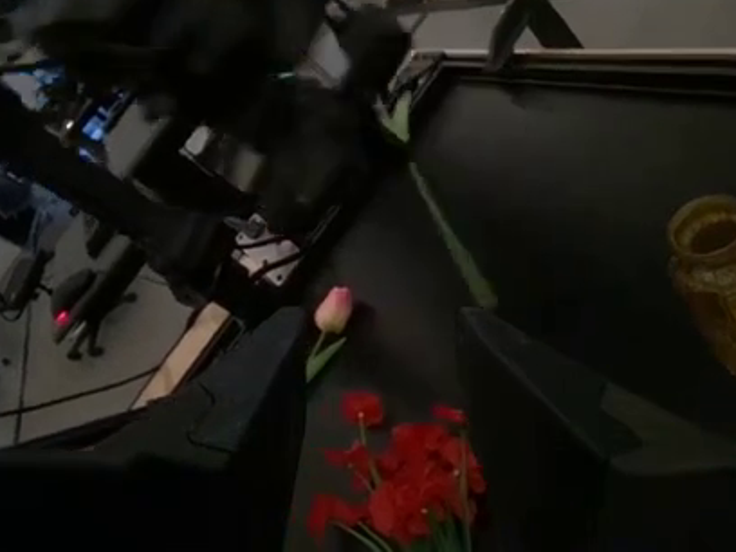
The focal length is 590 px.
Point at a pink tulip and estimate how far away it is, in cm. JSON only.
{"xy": [334, 309], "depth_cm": 56.9}
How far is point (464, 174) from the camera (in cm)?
58.2
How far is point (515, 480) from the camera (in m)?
0.079
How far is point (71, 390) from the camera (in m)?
3.418
